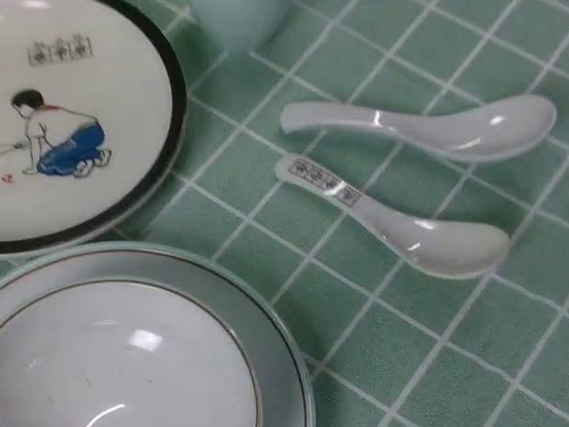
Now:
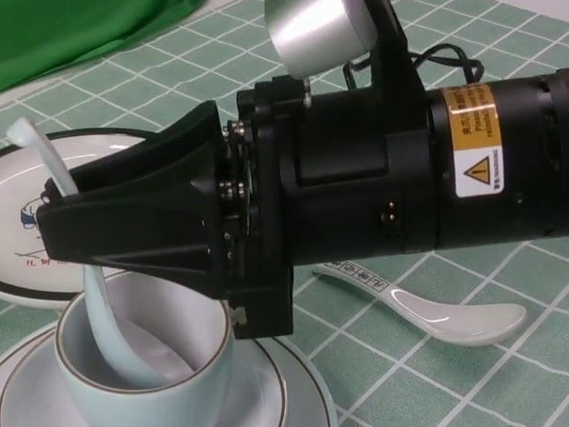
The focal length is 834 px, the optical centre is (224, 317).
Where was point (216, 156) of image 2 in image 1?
moved
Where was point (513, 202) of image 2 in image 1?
moved
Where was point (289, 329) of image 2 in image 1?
moved
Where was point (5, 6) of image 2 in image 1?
out of view
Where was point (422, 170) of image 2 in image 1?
moved
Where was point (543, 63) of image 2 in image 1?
out of view
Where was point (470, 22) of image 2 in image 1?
out of view
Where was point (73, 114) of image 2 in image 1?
out of view
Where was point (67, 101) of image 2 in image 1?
out of view
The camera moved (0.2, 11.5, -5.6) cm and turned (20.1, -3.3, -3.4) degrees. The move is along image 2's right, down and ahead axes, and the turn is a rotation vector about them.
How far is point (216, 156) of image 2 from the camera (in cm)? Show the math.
Same point in image 1: it moved, so can't triangulate
Estimated depth ≈ 29.0 cm
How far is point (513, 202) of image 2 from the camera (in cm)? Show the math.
Same point in image 1: it moved, so can't triangulate
Estimated depth ≈ 27.7 cm
